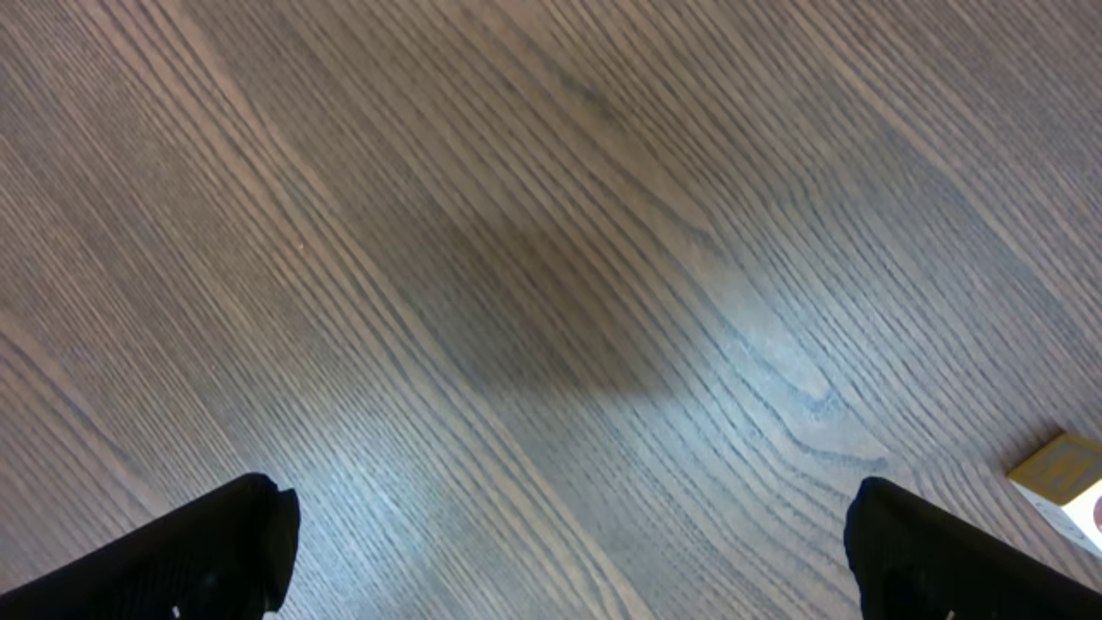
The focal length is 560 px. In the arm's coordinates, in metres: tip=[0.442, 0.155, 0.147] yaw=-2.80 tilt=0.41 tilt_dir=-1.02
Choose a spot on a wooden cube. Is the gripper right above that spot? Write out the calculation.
Wooden cube: pixel (1058, 479)
Where the gripper would land: (582, 368)
Gap right in the image ~ 0.182 m
Gap up in the image ~ -0.033 m
Image right, in the arm's axes = (cos(yaw), sin(yaw)) = (cos(-2.80), sin(-2.80)) = (-0.942, -0.335)
Image up, in the arm's axes = (-sin(yaw), cos(yaw)) = (0.335, -0.942)
Move = gap right * image right + gap up * image up = 0.182 * (-0.942, -0.335) + (-0.033) * (0.335, -0.942) = (-0.182, -0.030) m
New position = tip + move = (0.442, 0.155) + (-0.182, -0.030) = (0.260, 0.125) m
Length of the move = sqrt((-0.182)**2 + (-0.030)**2) = 0.184 m
Lined up (within 0.02 m)? 0.184 >= 0.02, so no
